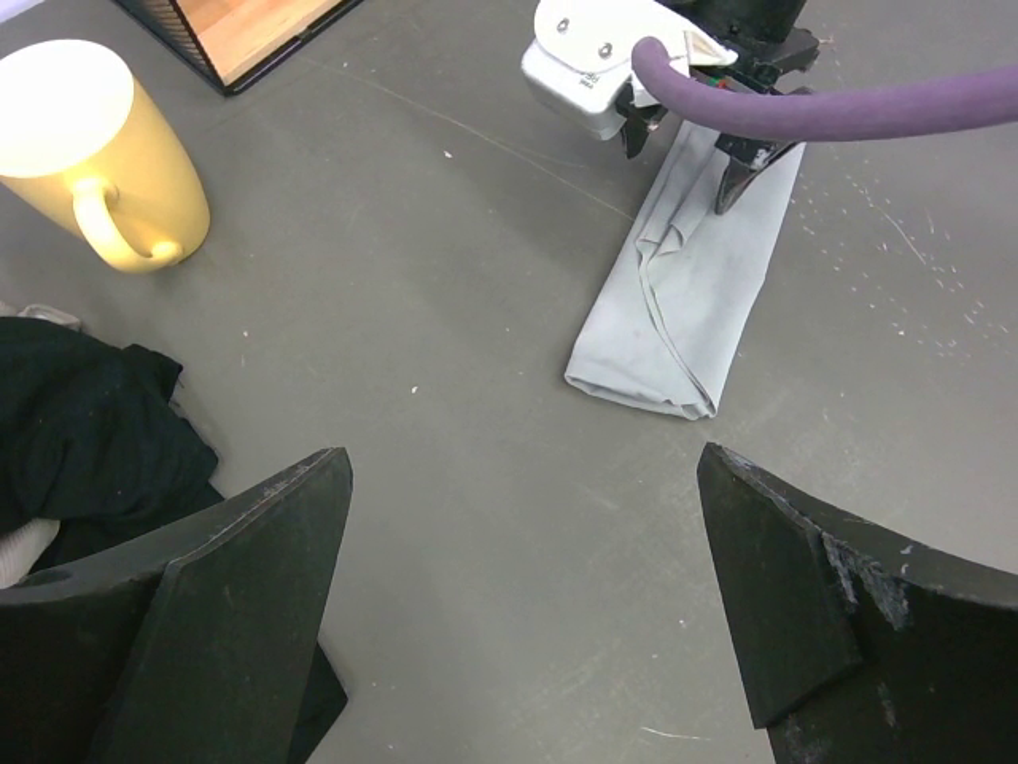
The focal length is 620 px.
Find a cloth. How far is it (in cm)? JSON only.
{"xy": [662, 330], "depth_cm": 35.2}
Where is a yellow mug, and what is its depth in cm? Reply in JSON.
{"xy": [89, 152], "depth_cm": 28.1}
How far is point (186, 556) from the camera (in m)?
0.083
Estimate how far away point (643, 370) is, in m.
0.342
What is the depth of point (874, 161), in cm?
39.3
